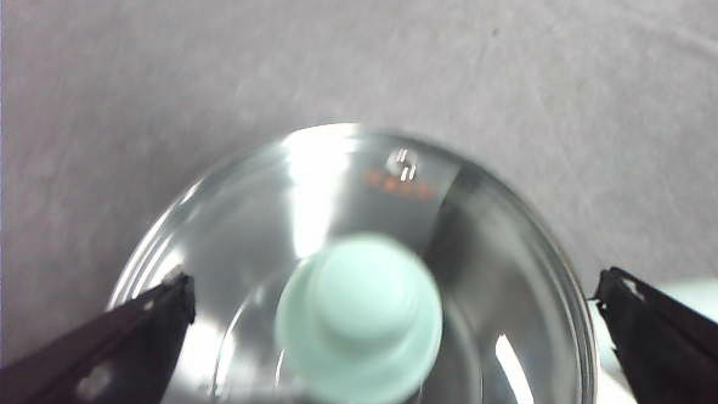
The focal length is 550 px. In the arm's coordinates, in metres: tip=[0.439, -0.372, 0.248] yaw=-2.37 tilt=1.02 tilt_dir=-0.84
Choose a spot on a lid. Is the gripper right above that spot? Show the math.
Lid: pixel (328, 215)
Spot straight below the gripper: (396, 332)
Gap right in the picture ≈ -0.024 m
Gap up in the picture ≈ 0.067 m
Picture right, in the arm's axes = (cos(yaw), sin(yaw)) = (cos(-2.37), sin(-2.37)) = (-0.717, -0.697)
Picture up, in the arm's axes = (-sin(yaw), cos(yaw)) = (0.697, -0.717)
Move = gap right * picture right + gap up * picture up = -0.024 * (-0.717, -0.697) + 0.067 * (0.697, -0.717) = (0.064, -0.031) m
Target = tip + move = (0.439, -0.372) + (0.064, -0.031) = (0.503, -0.403) m
Distance to move = sqrt(0.064^2 + (-0.031)^2) = 0.071 m
Lined up (within 0.02 m)? 0.071 >= 0.02, so no
